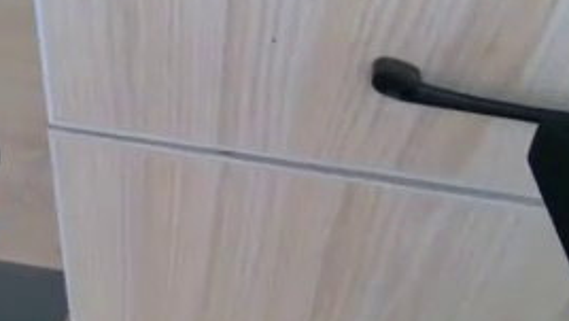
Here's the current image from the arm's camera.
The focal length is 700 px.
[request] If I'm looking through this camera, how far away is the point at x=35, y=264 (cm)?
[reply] 128.9
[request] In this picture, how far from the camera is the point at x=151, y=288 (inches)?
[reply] 18.1
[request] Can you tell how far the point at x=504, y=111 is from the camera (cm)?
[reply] 32.0
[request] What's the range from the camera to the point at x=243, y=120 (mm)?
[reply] 356
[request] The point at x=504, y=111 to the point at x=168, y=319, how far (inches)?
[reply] 10.8
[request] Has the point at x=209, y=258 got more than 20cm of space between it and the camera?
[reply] Yep.
